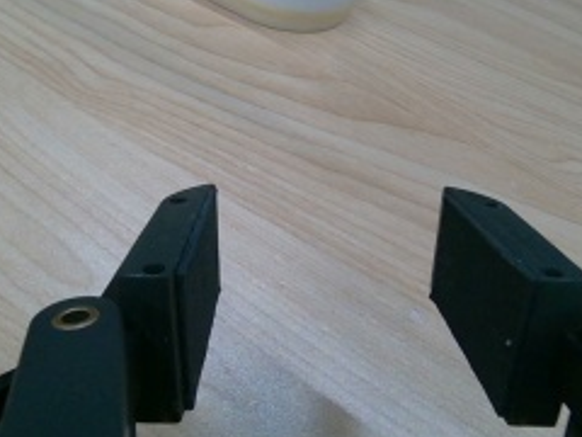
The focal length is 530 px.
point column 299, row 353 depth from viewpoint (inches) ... 5.2
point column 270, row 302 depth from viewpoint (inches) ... 5.5
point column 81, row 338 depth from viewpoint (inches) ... 2.5
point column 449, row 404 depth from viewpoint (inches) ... 5.1
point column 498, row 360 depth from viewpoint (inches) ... 3.2
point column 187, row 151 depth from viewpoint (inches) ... 6.7
